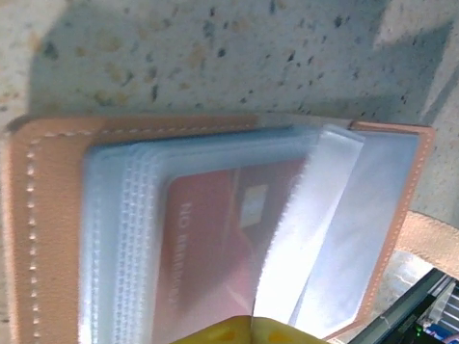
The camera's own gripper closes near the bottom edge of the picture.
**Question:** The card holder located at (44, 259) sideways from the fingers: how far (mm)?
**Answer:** Left: 38 millimeters

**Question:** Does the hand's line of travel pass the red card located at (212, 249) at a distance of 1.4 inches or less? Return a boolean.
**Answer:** True

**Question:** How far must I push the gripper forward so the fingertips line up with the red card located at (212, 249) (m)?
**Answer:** Roughly 0.011 meters

